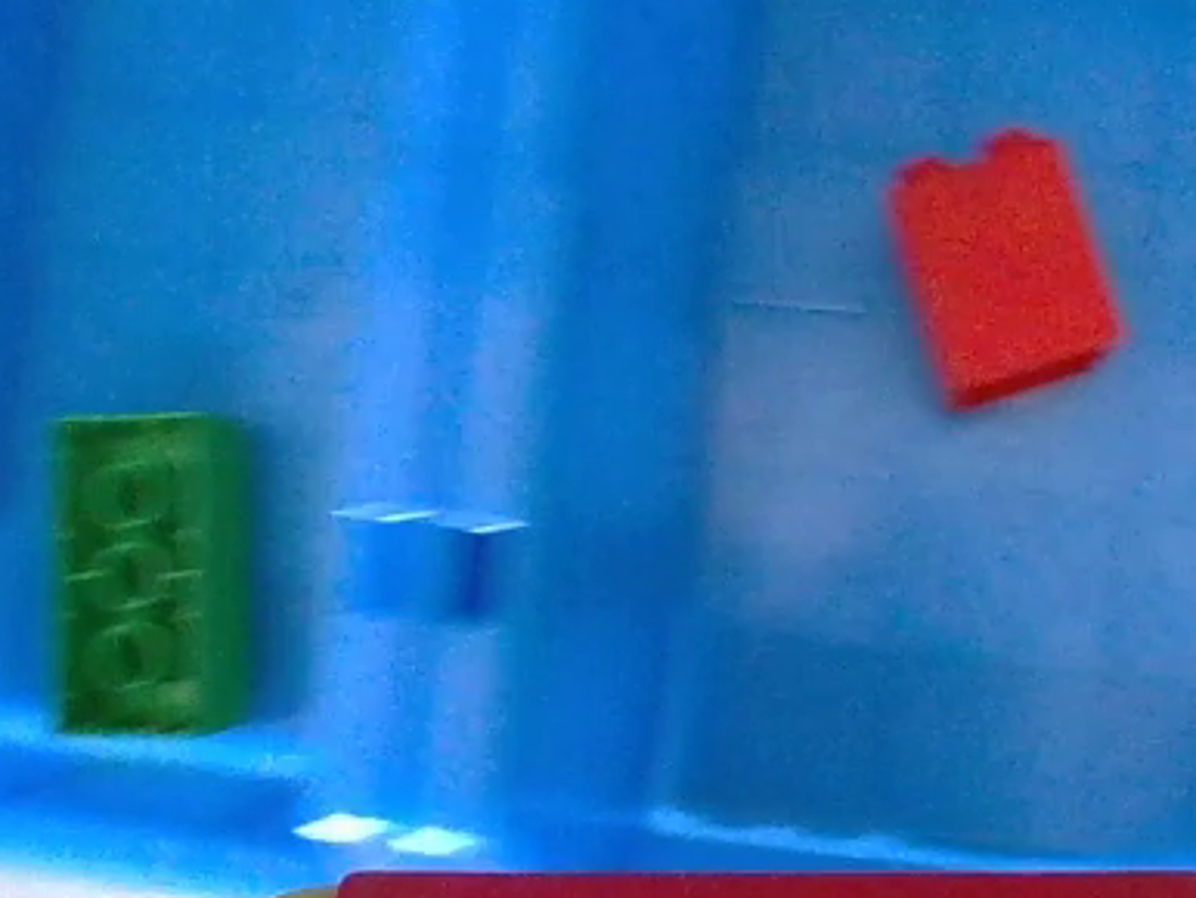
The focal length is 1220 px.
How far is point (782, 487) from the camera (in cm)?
24.6
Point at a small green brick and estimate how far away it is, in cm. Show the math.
Pixel: (147, 487)
Edges: (153, 416), (153, 732)
Apparent span = 732 - 416 = 316 px
Physical span ≈ 6.3 cm
Distance from the camera = focal length * physical span / apparent span = 1220 * 6.3 / 316 = 24.3 cm
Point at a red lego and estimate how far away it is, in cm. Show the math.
Pixel: (1008, 274)
Edges: (970, 167), (1042, 381)
Apparent span = sqrt((1042 - 970)^2 + (381 - 167)^2) = 226 px
Physical span ≈ 3.9 cm
Distance from the camera = focal length * physical span / apparent span = 1220 * 3.9 / 226 = 21.1 cm
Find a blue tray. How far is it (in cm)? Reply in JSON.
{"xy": [450, 140], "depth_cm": 25.5}
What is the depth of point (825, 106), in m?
0.246
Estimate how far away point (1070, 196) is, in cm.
21.0
